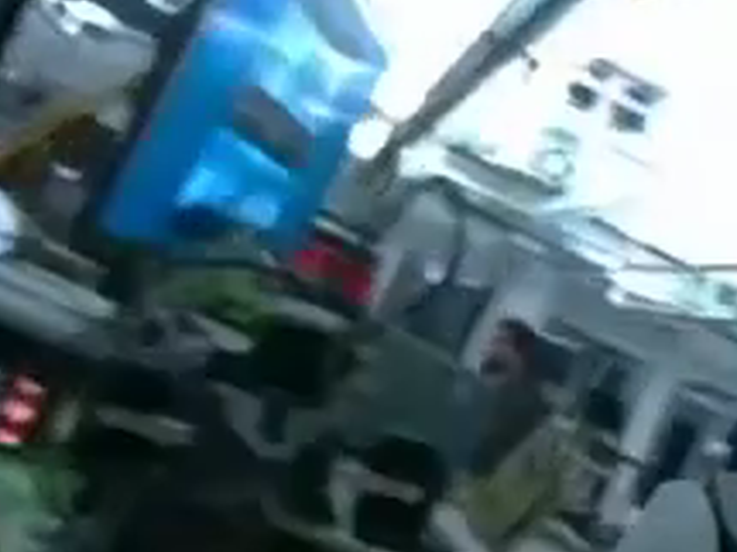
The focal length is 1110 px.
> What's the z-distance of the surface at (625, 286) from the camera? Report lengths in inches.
The camera sees the surface at (625, 286) at a depth of 185.0 inches.
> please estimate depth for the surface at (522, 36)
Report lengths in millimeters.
The depth of the surface at (522, 36) is 4681 millimeters.
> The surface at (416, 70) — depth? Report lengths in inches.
The camera sees the surface at (416, 70) at a depth of 190.0 inches.
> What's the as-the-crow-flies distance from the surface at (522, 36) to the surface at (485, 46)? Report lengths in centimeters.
The direct distance between the surface at (522, 36) and the surface at (485, 46) works out to 16.6 centimeters.
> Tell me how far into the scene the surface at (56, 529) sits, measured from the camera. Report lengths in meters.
Relative to the camera, the surface at (56, 529) sits at a depth of 0.705 meters.
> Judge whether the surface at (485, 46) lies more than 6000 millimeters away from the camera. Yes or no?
No
